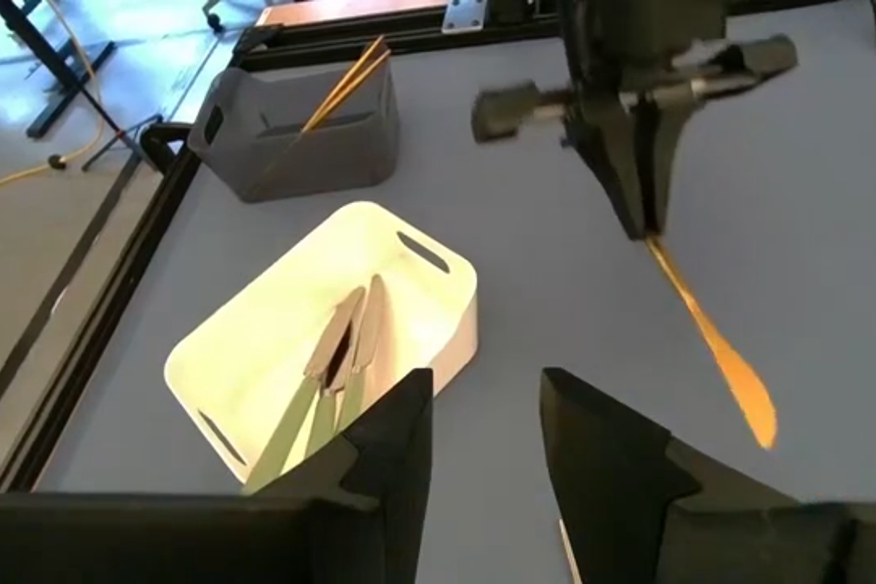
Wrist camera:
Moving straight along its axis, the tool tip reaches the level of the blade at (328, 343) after 26 cm.
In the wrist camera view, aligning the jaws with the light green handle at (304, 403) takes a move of 10 cm left and 12 cm down.
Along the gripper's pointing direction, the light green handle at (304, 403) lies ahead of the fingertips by 20 cm.
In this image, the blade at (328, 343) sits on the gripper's left.
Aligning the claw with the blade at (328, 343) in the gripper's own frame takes 9 cm left and 11 cm down.
